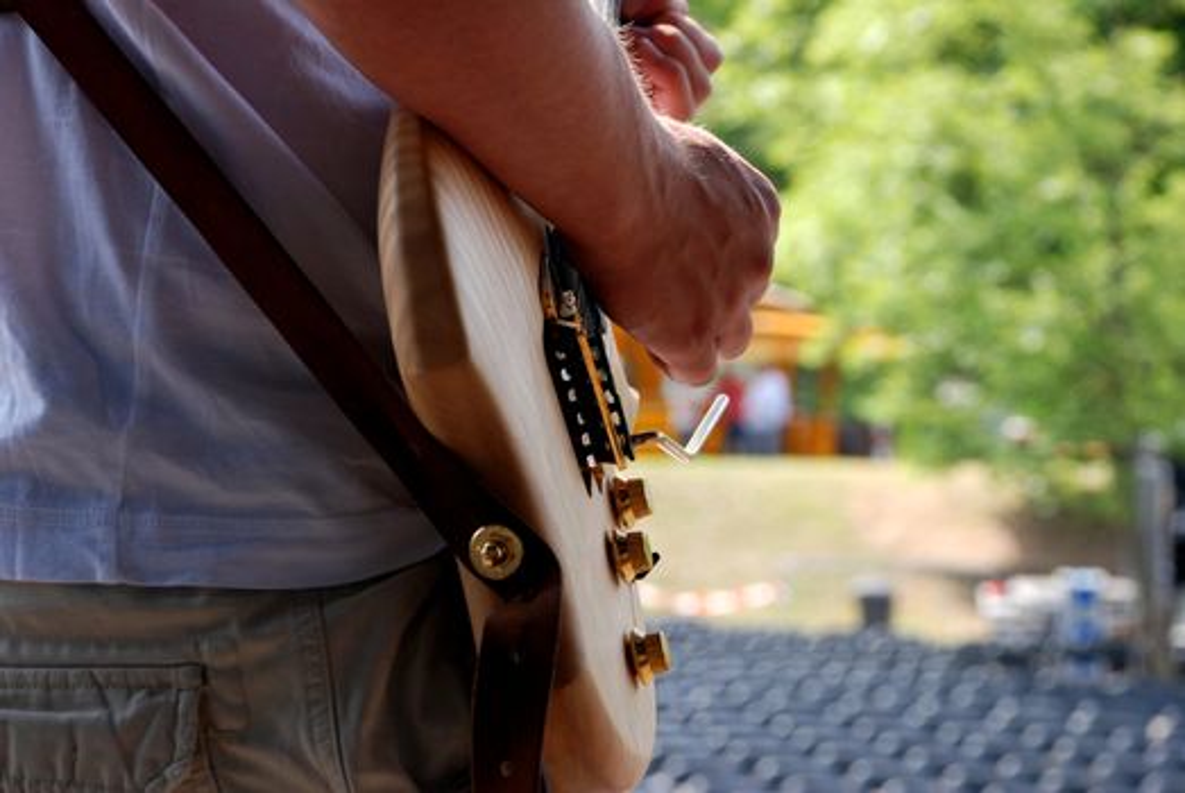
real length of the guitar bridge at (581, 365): 10 cm
